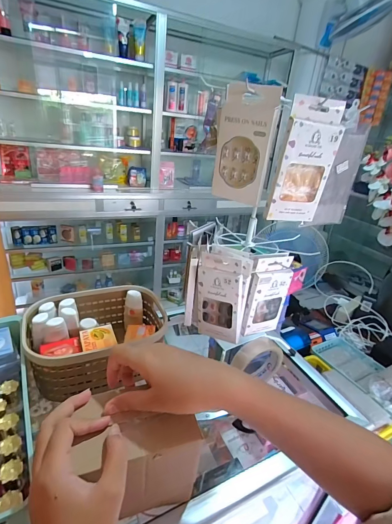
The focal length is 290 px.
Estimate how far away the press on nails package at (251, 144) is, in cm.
37.7
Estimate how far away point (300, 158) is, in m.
0.349
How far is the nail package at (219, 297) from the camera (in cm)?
45.8
